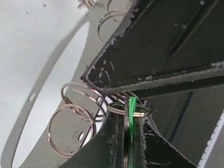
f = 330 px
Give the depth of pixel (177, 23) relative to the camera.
12.7 cm

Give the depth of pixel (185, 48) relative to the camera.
12.6 cm

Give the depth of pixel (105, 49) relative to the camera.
13.6 cm

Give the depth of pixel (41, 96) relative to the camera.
40.2 cm

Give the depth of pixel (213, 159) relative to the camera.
48.3 cm

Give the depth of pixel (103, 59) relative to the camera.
13.5 cm

